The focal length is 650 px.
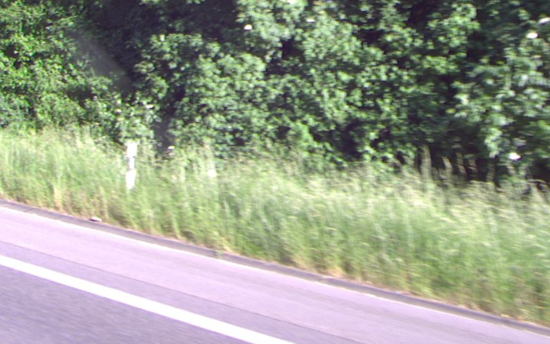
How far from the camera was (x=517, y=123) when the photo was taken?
10.1 metres

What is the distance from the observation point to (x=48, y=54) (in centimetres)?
1567

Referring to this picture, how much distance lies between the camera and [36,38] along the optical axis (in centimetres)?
1598

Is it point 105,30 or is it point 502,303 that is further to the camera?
point 105,30

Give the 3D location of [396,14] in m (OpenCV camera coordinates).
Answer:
(2.24, -2.83, 12.21)

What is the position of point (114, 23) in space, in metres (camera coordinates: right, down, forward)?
(-3.71, -3.28, 14.80)

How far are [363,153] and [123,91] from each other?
625 centimetres

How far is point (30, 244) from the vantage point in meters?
8.17

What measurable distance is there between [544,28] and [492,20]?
3.76 feet

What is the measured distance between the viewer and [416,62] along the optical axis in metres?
11.3

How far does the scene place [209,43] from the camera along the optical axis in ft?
44.4

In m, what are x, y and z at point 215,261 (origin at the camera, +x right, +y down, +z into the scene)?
(-0.82, 1.17, 8.90)

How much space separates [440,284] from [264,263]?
2.26 metres

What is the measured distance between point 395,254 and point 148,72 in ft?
24.6

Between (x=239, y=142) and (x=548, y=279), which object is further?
(x=239, y=142)

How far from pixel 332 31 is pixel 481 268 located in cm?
599

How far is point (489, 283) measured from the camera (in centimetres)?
773

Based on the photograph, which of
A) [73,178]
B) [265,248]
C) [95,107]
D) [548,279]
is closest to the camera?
[548,279]

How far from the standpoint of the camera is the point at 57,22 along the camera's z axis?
1528cm

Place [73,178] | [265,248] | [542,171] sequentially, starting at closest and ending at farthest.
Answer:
[265,248], [73,178], [542,171]

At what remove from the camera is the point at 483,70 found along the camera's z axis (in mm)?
10104

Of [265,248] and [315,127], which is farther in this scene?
[315,127]

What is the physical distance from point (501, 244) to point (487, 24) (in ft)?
13.0
